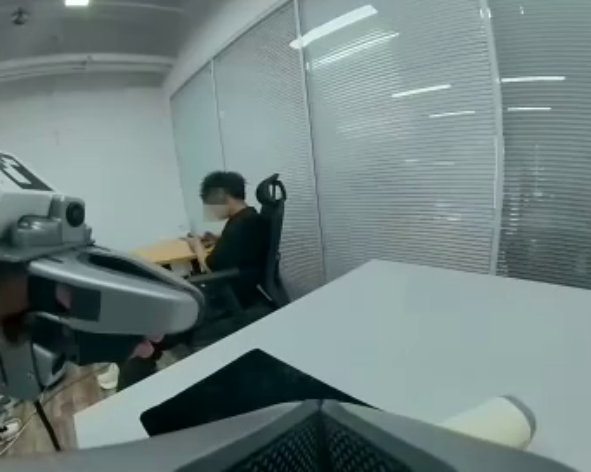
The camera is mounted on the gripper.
### Does the surface at (522, 243) appear deeper in the image than the surface at (363, 224)? (yes/no)
no

### How far is the surface at (175, 196) from where the picture was taken? Round it. Don't use digits.
three hundred twenty-four centimetres

### depth of the surface at (241, 287)
Round it. Don't use digits.
one hundred thirty-eight centimetres

### How much farther than the surface at (529, 216) is the surface at (311, 172) from the camera? Round it. Don't use digits.
eighty-five centimetres

### Does the surface at (501, 63) fall at a range of less than 200 centimetres from the camera? (yes/no)
yes

